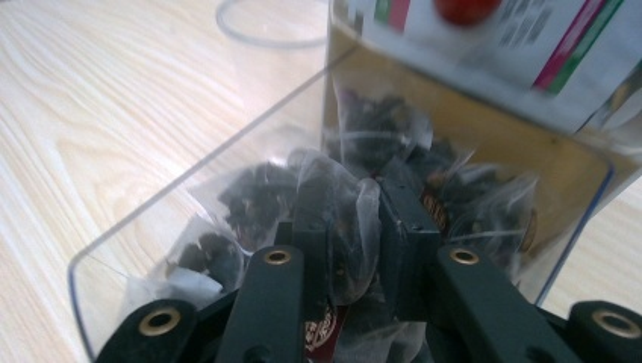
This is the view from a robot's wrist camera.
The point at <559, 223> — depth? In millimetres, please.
132 mm, roughly.

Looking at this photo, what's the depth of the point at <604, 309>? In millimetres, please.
Maybe 59 mm.

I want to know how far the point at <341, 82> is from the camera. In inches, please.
6.2 in or so.

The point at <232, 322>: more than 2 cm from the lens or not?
Yes.

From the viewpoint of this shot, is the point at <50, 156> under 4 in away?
No.

